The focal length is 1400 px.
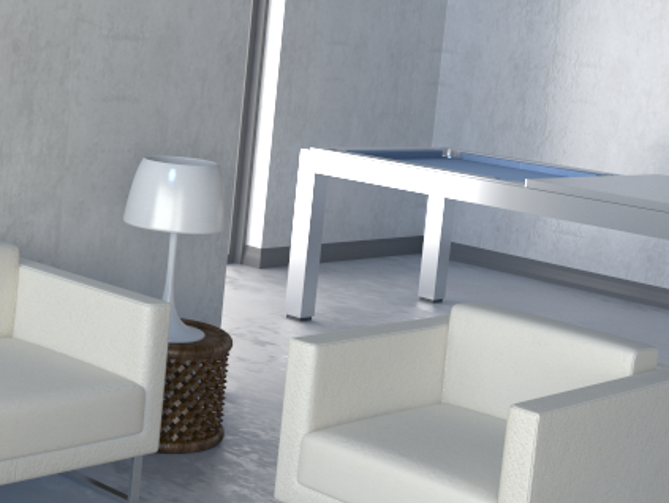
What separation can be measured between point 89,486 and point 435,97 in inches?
211

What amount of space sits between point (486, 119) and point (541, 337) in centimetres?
505

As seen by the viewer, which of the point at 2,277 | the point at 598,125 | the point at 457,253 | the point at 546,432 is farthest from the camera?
the point at 457,253

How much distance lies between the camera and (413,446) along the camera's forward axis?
362cm

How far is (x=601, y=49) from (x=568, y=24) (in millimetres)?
264

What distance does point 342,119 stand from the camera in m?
8.37

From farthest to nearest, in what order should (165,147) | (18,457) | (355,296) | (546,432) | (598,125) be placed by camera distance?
(598,125) → (355,296) → (165,147) → (18,457) → (546,432)

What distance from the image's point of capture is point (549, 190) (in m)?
5.86

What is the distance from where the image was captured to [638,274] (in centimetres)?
829

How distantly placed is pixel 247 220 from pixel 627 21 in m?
2.46

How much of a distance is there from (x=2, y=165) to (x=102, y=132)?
43cm

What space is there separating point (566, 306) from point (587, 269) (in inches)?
24.3

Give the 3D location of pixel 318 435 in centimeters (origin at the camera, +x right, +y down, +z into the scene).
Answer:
(-4, 47, 368)

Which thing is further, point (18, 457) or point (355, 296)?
point (355, 296)

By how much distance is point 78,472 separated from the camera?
4.27 meters

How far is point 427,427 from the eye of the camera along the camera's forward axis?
12.5 ft

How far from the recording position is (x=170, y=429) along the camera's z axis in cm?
455

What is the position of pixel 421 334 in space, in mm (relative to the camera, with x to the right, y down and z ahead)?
(239, 230, 4033)

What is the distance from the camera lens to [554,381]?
3.90m

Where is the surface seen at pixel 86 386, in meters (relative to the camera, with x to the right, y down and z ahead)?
(-0.68, 0.37, 3.82)

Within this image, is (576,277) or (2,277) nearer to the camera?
(2,277)

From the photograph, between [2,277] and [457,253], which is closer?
[2,277]

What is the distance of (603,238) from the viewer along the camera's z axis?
8.41 metres
